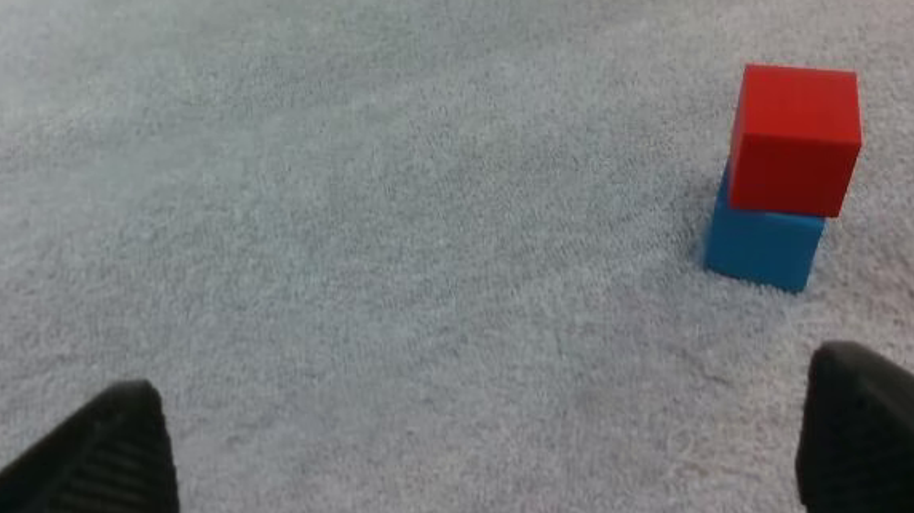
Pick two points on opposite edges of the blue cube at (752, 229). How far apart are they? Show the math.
Real size ≈ 3.6 cm
Opposite edges: (713, 217), (815, 249)
Apparent size = √((815 - 713)² + (249 - 217)²) = 107 px
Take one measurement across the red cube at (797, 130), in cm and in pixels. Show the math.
Real size ≈ 4.7 cm
Opposite edges: (790, 211), (803, 70)
Apparent size = √((803 - 790)² + (211 - 70)²) = 142 px
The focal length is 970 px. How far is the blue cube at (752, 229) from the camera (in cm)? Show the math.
Distance = focal length · real size / apparent size = 970 · 3.6 / 107 = 32.6 cm
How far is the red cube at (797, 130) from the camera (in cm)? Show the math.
Distance = focal length · real size / apparent size = 970 · 4.7 / 142 = 32.1 cm
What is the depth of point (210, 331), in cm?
37.8
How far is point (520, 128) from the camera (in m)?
0.448
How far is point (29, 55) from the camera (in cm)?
53.8
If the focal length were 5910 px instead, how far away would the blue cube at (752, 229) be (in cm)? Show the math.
Distance = focal length · real size / apparent size = 5910 · 3.6 / 107 = 198.8 cm
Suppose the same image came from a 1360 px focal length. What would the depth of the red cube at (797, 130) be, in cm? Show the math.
Distance = focal length · real size / apparent size = 1360 · 4.7 / 142 = 45.0 cm
